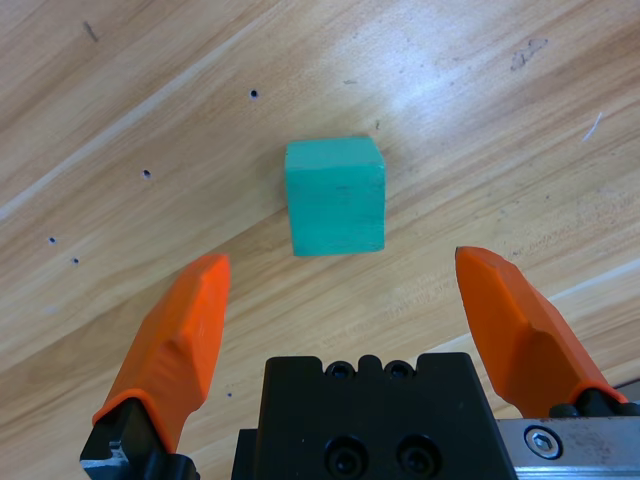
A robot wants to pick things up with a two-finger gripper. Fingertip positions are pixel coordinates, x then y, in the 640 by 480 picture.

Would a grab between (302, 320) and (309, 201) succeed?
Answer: No

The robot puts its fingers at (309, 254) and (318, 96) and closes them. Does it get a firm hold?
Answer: Yes

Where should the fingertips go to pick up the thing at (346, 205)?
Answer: [[267, 187], [396, 180]]

